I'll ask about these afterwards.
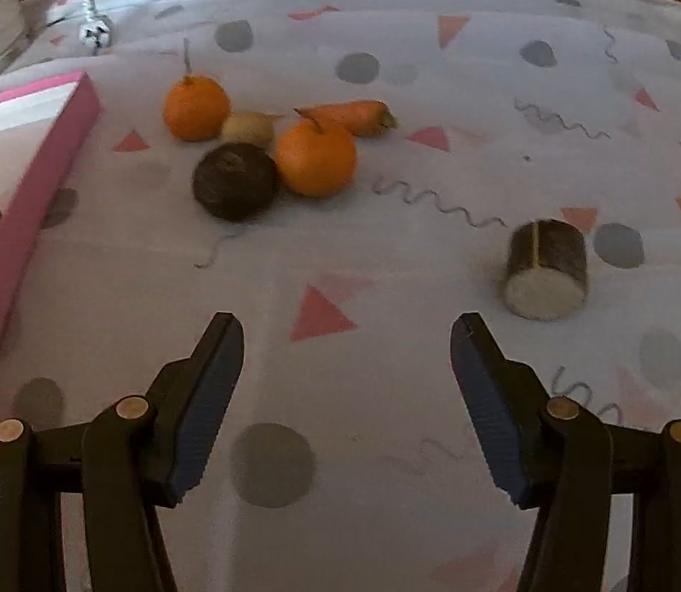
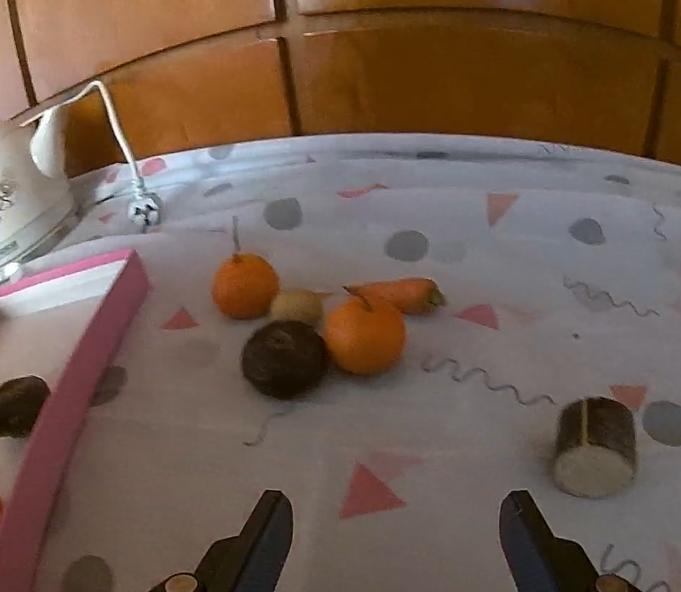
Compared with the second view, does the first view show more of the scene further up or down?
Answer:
down
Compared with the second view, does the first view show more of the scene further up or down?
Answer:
down
